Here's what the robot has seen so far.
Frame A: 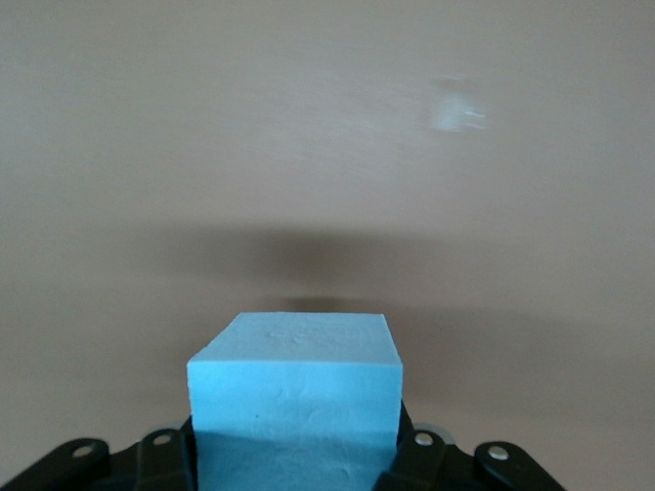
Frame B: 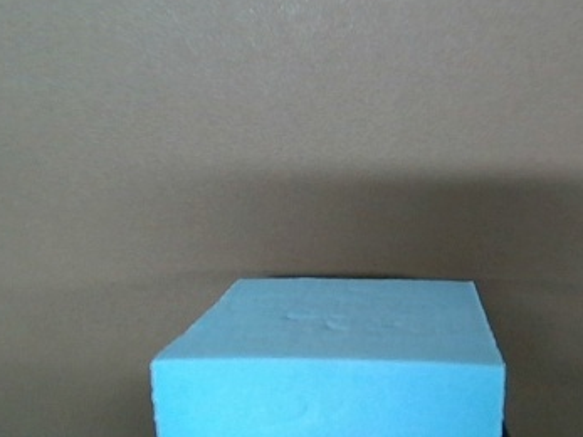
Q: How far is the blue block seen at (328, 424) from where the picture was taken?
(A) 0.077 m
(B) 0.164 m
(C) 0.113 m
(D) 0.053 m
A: (C)
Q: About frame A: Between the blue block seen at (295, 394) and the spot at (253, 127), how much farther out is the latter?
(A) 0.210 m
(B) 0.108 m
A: (B)
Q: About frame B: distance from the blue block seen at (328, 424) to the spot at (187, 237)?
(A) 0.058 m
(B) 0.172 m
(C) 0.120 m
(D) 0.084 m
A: (D)
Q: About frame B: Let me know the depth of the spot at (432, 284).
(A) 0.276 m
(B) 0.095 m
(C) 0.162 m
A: (C)
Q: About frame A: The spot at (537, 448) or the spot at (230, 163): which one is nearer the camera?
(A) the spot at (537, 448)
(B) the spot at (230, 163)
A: (B)
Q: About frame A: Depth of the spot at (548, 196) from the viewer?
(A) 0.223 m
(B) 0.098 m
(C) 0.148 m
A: (A)
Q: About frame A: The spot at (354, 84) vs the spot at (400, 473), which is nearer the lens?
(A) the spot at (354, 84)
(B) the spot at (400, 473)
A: (B)
